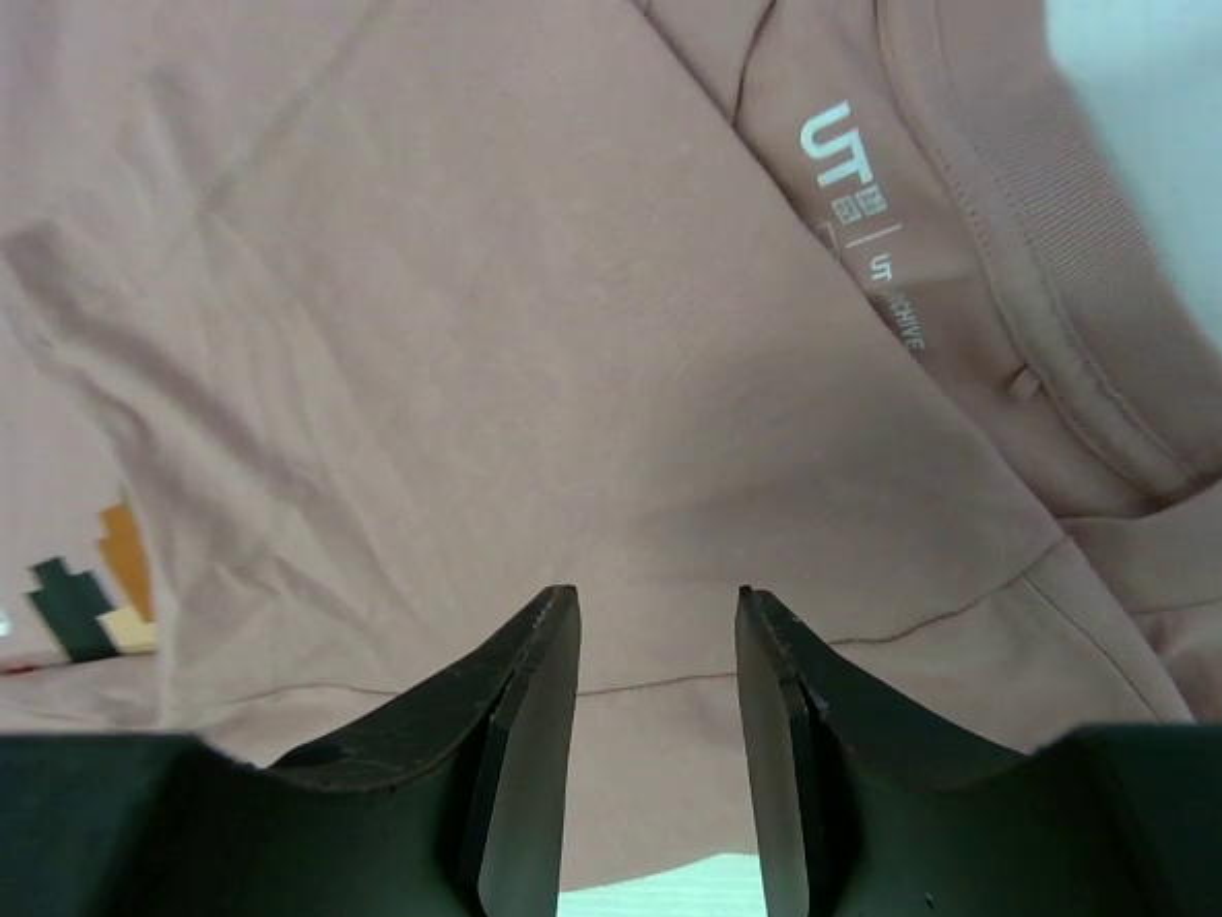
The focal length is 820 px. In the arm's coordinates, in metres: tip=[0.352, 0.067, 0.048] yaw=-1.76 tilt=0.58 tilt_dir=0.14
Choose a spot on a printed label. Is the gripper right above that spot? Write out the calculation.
Printed label: pixel (867, 230)
Where the gripper would land: (693, 527)
Gap right in the image ≈ 0.034 m
Gap up in the image ≈ 0.065 m
Image right, in the arm's axes = (cos(yaw), sin(yaw)) = (cos(-1.76), sin(-1.76)) = (-0.188, -0.982)
Image up, in the arm's axes = (-sin(yaw), cos(yaw)) = (0.982, -0.188)
Move = gap right × image right + gap up × image up = 0.034 × (-0.188, -0.982) + 0.065 × (0.982, -0.188) = (0.057, -0.046) m
New position = tip + move = (0.352, 0.067) + (0.057, -0.046) = (0.409, 0.021) m
Distance to move = √(0.057² + (-0.046)²) = 0.073 m
Lined up (within 0.02 m)? 0.073 ≥ 0.02, so no
